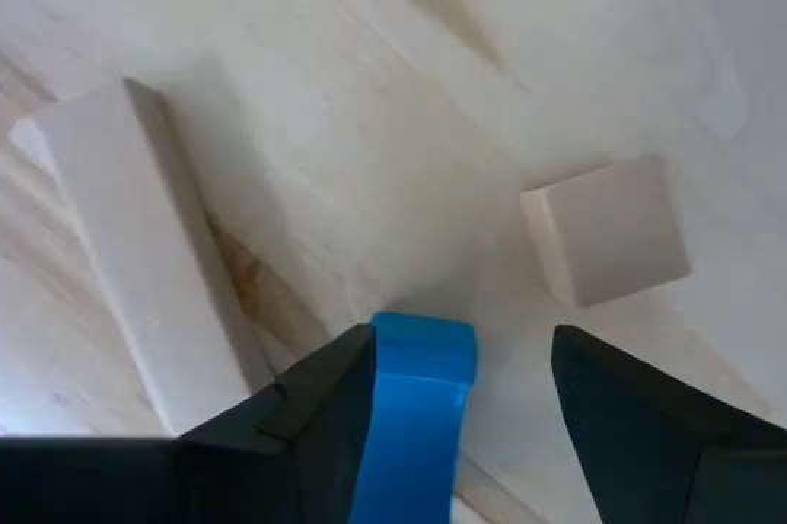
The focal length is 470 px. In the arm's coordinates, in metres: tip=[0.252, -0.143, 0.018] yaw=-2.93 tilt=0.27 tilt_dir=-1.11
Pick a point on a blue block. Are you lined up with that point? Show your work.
Blue block: pixel (420, 401)
Where the gripper would land: (472, 335)
Offset right in the picture ≈ -0.012 m
Offset up in the picture ≈ -0.015 m
Picture right, in the arm's axes = (cos(yaw), sin(yaw)) = (cos(-2.93), sin(-2.93)) = (-0.978, -0.210)
Picture up, in the arm's axes = (-sin(yaw), cos(yaw)) = (0.210, -0.978)
Move = offset right · picture right + offset up · picture up = -0.012 · (-0.978, -0.210) + (-0.015) · (0.210, -0.978) = (0.009, 0.017) m
Goal = tip + move = (0.252, -0.143) + (0.009, 0.017) = (0.261, -0.126) m
Distance to move = √(0.009² + 0.017²) = 0.019 m
Lined up (within 0.02 m)? 0.019 < 0.02, so yes
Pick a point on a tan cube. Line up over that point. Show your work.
Tan cube: pixel (607, 230)
Where the gripper would land: (472, 335)
Offset right in the picture ≈ 0.031 m
Offset up in the picture ≈ 0.027 m
Picture right, in the arm's axes = (cos(yaw), sin(yaw)) = (cos(-2.93), sin(-2.93)) = (-0.978, -0.210)
Picture up, in the arm's axes = (-sin(yaw), cos(yaw)) = (0.210, -0.978)
Move = offset right · picture right + offset up · picture up = 0.031 · (-0.978, -0.210) + 0.027 · (0.210, -0.978) = (-0.025, -0.033) m
Goal = tip + move = (0.252, -0.143) + (-0.025, -0.033) = (0.227, -0.176) m
Distance to move = √((-0.025)² + (-0.033)²) = 0.041 m
Already lined up (within 0.02 m)? 0.041 ≥ 0.02, so no
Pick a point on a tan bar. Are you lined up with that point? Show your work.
Tan bar: pixel (134, 249)
Where the gripper would land: (472, 335)
Offset right in the picture ≈ -0.093 m
Offset up in the picture ≈ 0.023 m
Picture right, in the arm's axes = (cos(yaw), sin(yaw)) = (cos(-2.93), sin(-2.93)) = (-0.978, -0.210)
Picture up, in the arm's axes = (-sin(yaw), cos(yaw)) = (0.210, -0.978)
Move = offset right · picture right + offset up · picture up = -0.093 · (-0.978, -0.210) + 0.023 · (0.210, -0.978) = (0.096, -0.003) m
Goal = tip + move = (0.252, -0.143) + (0.096, -0.003) = (0.348, -0.146) m
Distance to move = √(0.096² + (-0.003)²) = 0.096 m
Lined up (within 0.02 m)? 0.096 ≥ 0.02, so no
